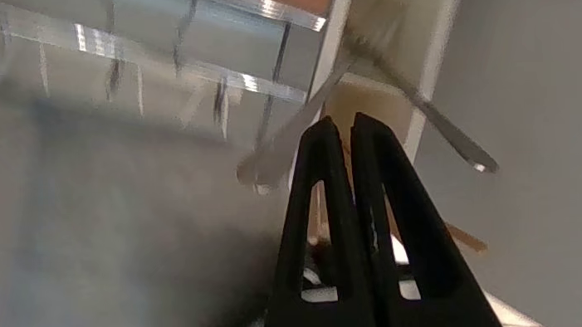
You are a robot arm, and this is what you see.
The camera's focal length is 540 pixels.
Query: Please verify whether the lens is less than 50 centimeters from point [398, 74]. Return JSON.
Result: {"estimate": true}
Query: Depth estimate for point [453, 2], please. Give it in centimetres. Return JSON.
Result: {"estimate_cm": 35.3}
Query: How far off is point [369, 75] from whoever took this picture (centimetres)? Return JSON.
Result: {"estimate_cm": 37.8}
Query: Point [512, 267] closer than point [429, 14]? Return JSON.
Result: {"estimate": true}
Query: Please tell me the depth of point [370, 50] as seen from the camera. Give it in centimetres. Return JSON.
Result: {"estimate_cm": 39.1}
